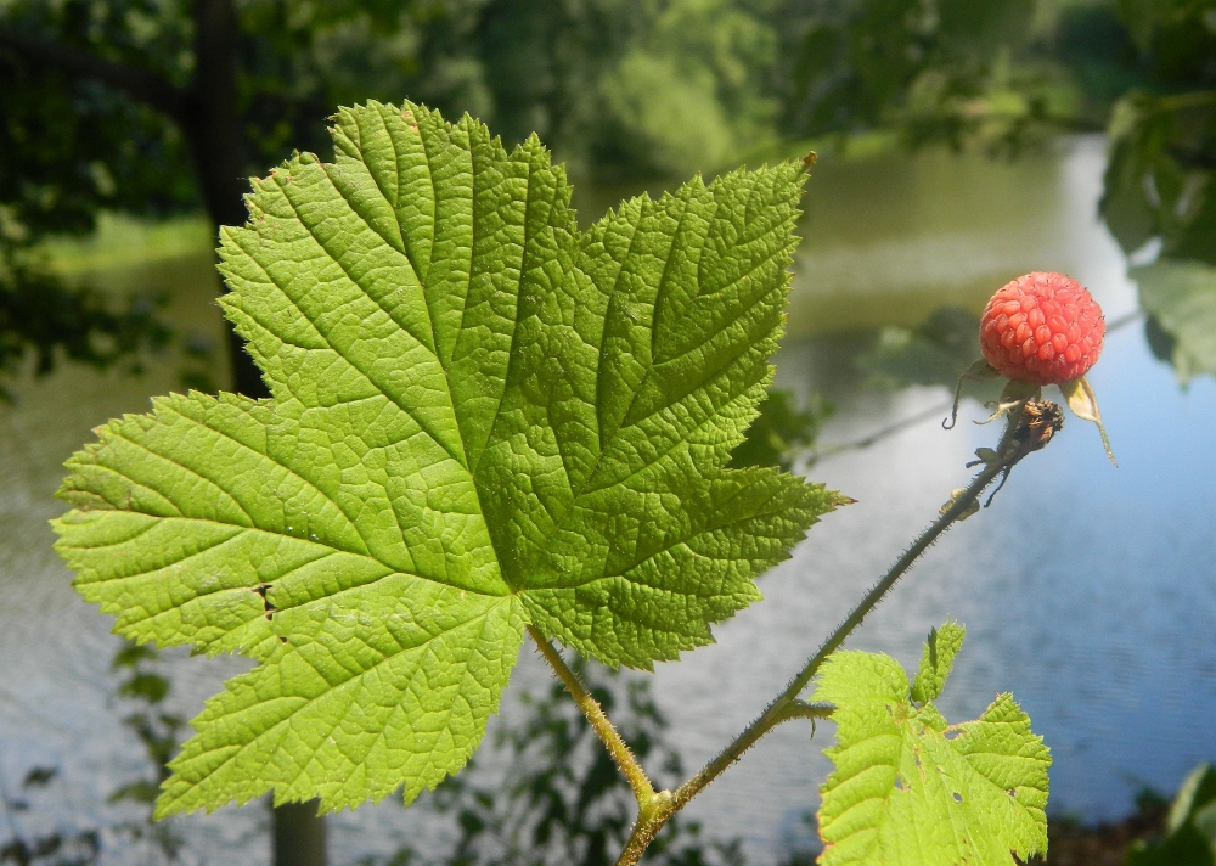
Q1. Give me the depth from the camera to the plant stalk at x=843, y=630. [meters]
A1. 0.18 meters

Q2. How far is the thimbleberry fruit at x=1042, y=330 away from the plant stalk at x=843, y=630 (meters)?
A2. 0.05 meters

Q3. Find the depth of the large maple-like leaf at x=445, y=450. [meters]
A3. 0.20 meters

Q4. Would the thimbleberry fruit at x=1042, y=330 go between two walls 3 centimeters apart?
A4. yes

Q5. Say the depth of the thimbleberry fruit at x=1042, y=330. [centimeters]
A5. 20 centimeters

